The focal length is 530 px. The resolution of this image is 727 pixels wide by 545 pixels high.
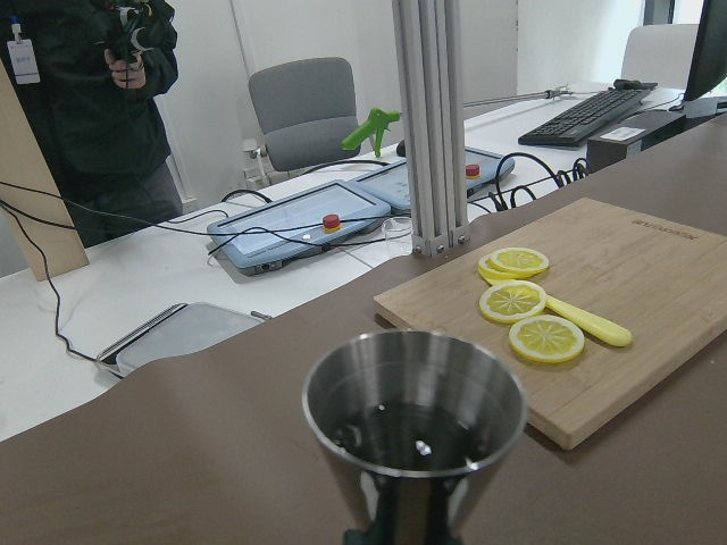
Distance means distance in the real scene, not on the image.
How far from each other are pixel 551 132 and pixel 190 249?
0.845 m

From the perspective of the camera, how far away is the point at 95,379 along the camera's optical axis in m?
0.683

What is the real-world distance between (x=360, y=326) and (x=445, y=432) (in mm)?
355

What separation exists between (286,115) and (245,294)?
5.232 feet

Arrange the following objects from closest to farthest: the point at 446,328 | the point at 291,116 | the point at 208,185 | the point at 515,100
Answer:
1. the point at 446,328
2. the point at 515,100
3. the point at 291,116
4. the point at 208,185

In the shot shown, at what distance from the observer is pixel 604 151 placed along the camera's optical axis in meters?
1.002

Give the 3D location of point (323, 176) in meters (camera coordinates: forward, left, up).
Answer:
(1.236, 0.096, 0.232)

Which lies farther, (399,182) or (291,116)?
(291,116)

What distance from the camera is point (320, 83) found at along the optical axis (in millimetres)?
2214

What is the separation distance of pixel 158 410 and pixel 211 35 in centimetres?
213.4

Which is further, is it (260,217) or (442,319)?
(260,217)

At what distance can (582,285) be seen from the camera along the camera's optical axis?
1.640 ft

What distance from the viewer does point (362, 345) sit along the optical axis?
16.8cm

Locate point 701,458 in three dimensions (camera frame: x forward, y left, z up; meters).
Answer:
(0.339, -0.217, -0.118)

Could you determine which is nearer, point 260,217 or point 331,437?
point 331,437

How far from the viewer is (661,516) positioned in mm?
310

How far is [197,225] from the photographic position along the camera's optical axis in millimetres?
1098

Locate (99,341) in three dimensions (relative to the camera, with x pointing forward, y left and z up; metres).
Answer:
(0.764, 0.383, -0.095)

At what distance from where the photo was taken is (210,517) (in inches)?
13.96

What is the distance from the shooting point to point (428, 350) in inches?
6.72

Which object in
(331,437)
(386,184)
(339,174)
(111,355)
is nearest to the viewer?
(331,437)

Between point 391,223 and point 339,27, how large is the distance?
187.6 centimetres

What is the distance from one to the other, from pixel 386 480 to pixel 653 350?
353 mm
